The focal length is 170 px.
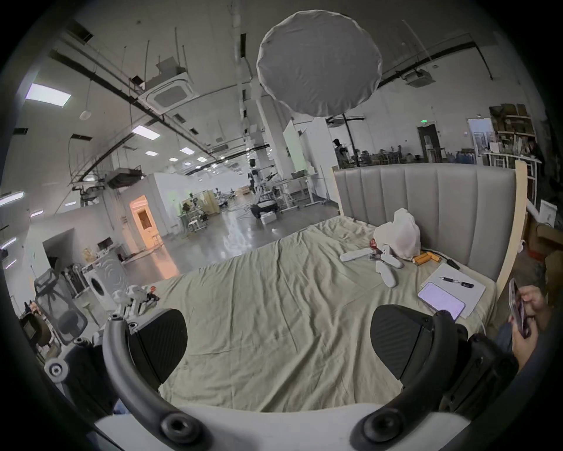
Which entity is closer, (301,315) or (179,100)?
(301,315)

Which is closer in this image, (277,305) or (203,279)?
(277,305)

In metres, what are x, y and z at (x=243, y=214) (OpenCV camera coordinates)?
(-1.313, -0.380, 5.635)

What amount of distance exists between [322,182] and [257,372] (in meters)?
3.822

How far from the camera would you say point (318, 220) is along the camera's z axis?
2857 millimetres

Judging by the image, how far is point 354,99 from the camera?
35.60 inches

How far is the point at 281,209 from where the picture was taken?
447.2cm

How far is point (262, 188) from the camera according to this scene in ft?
13.767

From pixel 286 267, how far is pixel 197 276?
0.642 metres

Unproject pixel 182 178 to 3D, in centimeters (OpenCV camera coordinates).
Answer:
(-478.2, -227.3, 693.5)

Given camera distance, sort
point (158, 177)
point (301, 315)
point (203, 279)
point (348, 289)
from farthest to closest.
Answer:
point (158, 177), point (203, 279), point (348, 289), point (301, 315)

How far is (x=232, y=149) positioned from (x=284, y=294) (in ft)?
26.353

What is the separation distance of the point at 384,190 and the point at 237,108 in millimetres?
8230

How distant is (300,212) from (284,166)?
276.9 centimetres

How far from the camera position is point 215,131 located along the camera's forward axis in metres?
7.058

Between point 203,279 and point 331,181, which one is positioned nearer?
point 203,279

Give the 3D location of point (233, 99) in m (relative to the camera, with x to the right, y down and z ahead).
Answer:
(-2.089, -5.486, 5.699)

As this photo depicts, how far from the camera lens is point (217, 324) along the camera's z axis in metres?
0.545

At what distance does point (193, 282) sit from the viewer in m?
0.945

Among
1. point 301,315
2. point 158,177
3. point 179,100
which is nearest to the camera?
point 301,315

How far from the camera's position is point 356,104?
0.935 meters

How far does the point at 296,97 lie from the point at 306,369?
144.6cm

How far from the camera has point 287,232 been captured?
2760 mm
